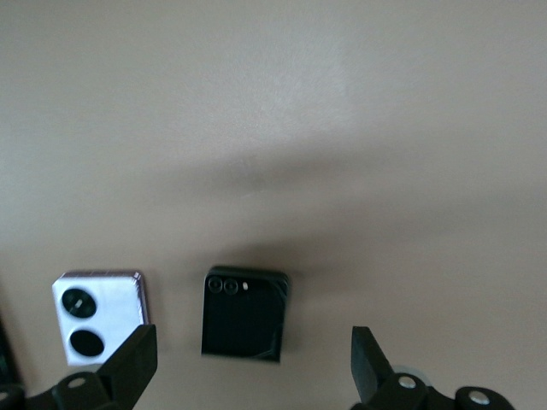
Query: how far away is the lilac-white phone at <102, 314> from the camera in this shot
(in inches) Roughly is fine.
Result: 11 in, roughly.
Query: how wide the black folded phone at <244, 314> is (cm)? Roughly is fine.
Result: Just about 7 cm.
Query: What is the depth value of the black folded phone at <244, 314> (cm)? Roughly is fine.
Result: About 28 cm from the camera.
